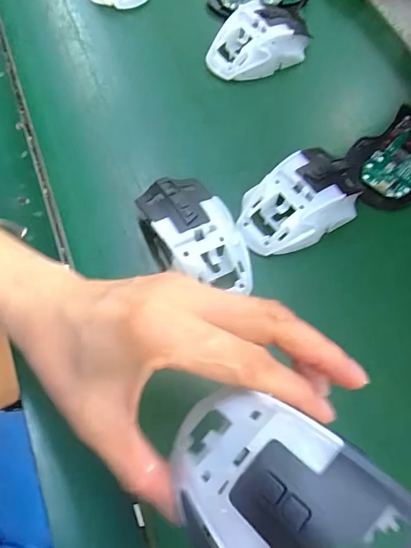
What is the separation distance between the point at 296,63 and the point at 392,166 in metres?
0.150

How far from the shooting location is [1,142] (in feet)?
1.193

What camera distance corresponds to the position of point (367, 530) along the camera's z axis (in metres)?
0.124

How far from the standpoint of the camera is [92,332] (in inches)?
6.63

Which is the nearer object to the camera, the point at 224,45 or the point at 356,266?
the point at 356,266

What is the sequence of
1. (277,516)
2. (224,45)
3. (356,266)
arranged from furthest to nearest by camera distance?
(224,45) > (356,266) > (277,516)

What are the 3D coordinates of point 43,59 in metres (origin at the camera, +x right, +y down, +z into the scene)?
(-0.162, -0.215, 0.421)

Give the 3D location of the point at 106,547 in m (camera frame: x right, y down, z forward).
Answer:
(-0.059, 0.163, 0.249)

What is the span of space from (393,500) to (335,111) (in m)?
0.420

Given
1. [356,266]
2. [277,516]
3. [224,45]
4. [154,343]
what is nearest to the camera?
[277,516]

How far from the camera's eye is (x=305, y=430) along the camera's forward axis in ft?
0.474

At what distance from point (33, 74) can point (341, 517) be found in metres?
0.454

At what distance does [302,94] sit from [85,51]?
8.76 inches

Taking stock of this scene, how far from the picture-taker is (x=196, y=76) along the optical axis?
41.0 centimetres

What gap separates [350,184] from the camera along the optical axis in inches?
13.31

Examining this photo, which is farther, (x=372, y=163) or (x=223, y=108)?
(x=223, y=108)

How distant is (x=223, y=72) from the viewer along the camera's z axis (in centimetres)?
40.6

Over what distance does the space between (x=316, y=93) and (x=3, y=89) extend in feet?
1.025

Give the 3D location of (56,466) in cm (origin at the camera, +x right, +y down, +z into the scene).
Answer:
(-9.3, 12.0, 26.1)

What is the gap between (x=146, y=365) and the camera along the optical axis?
0.160 meters

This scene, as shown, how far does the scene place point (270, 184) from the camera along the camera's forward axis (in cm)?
32.5

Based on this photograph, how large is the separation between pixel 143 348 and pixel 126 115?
0.321 m
